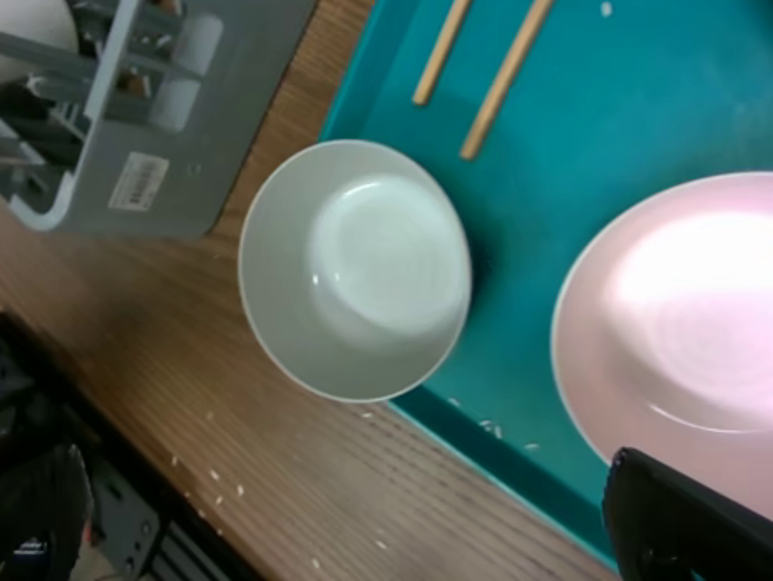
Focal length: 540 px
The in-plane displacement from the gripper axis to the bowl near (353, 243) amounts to 0.4 centimetres right and 3.4 centimetres down.
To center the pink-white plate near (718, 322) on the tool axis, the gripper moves 14.8 centimetres right and 3.3 centimetres down.
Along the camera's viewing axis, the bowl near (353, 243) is 29.3 centimetres out.
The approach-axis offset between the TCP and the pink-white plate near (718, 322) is 11.5 centimetres.
